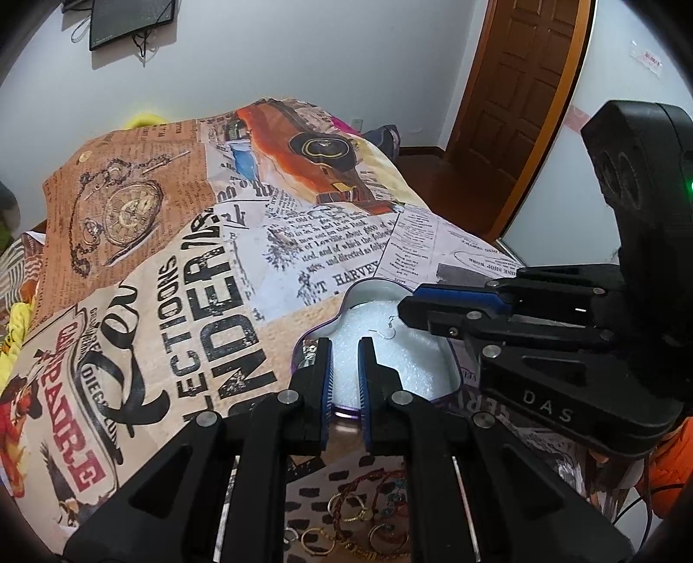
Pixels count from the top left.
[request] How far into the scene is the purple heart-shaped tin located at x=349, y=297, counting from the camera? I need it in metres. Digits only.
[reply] 0.177
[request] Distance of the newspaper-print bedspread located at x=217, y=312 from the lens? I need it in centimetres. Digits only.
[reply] 17.8
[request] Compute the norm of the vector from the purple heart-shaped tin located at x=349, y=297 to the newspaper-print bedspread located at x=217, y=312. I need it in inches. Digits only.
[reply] 3.8
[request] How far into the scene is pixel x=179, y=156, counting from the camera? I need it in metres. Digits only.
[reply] 0.385
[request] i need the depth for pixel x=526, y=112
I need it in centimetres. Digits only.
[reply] 113.6
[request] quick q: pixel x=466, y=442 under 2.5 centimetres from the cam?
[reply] No.
